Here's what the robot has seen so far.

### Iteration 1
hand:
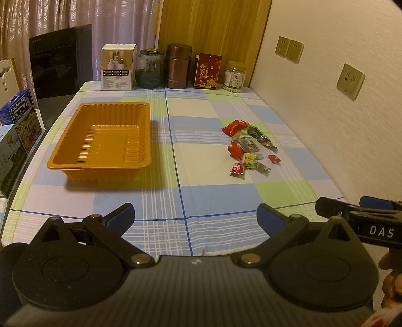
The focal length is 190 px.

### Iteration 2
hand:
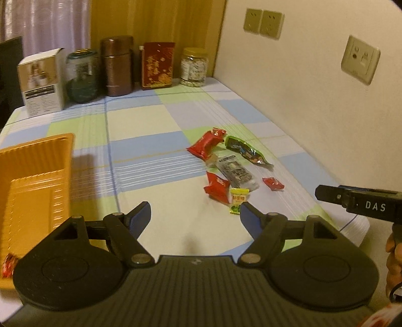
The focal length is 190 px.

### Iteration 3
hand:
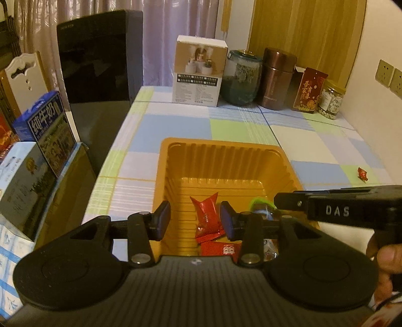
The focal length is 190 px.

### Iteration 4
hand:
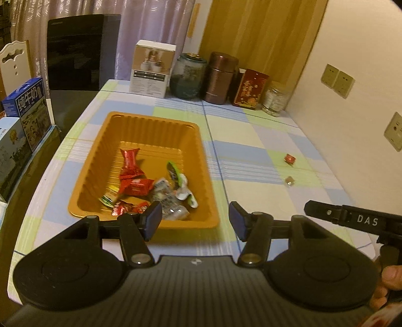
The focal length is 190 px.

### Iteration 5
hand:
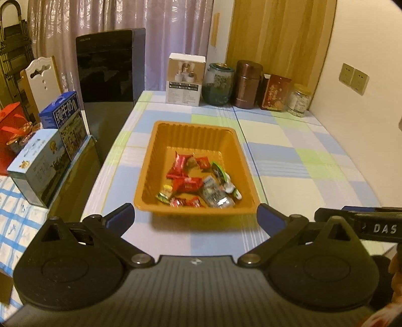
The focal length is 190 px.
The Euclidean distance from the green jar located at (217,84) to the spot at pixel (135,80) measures 45.6 centimetres.
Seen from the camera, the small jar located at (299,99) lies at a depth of 73.3 centimetres.
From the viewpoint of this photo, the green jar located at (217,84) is 68.6 centimetres away.
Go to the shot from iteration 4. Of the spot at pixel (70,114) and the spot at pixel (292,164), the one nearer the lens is the spot at pixel (292,164).
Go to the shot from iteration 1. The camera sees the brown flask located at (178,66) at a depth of 72.6 centimetres.
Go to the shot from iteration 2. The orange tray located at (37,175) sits 27.7 centimetres from the camera.
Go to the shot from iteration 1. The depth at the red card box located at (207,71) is 77.4 centimetres.
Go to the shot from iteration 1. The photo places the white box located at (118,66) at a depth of 63.7 centimetres.
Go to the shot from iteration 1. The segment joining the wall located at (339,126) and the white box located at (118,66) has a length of 81.7 centimetres.
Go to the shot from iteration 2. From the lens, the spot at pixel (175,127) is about 45.4 centimetres away.
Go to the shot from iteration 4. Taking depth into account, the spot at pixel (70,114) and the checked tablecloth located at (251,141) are 90.2 centimetres apart.
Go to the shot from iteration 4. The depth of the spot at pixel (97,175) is 29.3 centimetres.
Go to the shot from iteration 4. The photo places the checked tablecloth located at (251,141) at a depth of 57.4 centimetres.
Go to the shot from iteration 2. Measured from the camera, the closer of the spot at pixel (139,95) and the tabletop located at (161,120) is the tabletop located at (161,120).
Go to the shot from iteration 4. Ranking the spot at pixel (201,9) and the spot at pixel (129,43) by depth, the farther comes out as the spot at pixel (129,43).
